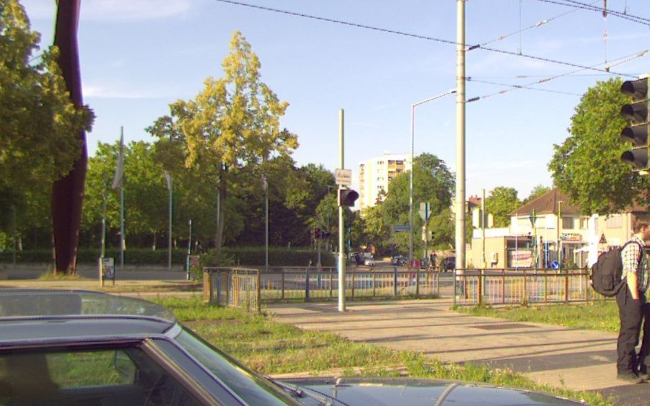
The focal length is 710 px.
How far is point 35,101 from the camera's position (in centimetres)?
2762

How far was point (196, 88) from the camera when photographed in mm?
31814

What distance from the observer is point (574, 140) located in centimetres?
5311

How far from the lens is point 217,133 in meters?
29.7

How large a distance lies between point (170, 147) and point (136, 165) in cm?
3327

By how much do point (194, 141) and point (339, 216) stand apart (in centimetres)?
4873

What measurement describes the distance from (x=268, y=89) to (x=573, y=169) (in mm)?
29784

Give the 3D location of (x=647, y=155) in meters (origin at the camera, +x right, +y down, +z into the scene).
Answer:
(3.97, -0.56, 8.49)

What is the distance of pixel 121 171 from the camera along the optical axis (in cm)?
6260

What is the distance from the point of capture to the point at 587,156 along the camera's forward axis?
5209 cm

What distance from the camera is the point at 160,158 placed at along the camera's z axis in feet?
100

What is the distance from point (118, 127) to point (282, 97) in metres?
24.6

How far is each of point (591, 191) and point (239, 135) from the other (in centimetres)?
3360

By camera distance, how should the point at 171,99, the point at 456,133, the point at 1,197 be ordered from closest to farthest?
the point at 456,133
the point at 171,99
the point at 1,197

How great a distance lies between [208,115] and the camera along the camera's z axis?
32.8 meters

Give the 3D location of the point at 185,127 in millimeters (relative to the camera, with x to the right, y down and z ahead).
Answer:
(-5959, -3106, 31458)

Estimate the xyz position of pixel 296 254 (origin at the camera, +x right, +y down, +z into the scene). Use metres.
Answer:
(-2.08, 3.79, 53.43)

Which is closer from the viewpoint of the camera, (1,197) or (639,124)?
(639,124)

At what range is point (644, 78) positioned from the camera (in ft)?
27.7

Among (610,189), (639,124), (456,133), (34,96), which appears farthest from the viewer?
(610,189)

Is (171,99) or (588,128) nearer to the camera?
(171,99)

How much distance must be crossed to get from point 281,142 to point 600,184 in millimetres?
32107

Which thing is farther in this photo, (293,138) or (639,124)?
(293,138)
